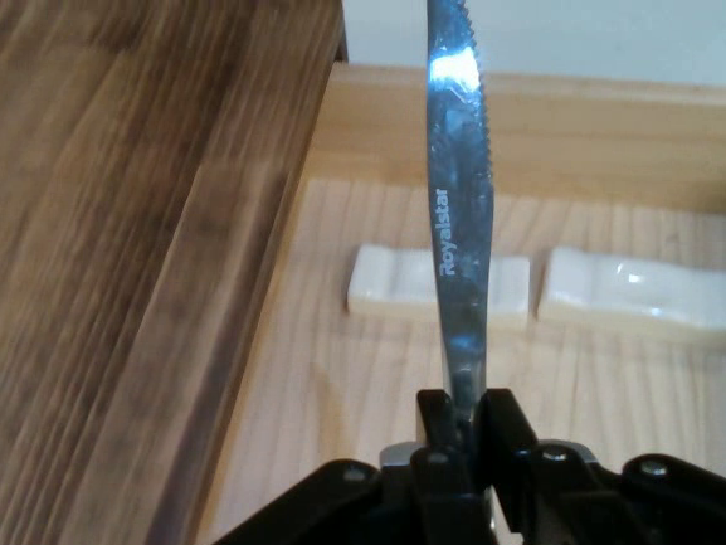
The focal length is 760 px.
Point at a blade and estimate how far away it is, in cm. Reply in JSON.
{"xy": [456, 228], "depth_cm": 17.1}
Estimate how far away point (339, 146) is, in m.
0.500
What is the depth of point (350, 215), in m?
0.511
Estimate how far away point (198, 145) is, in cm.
40.5
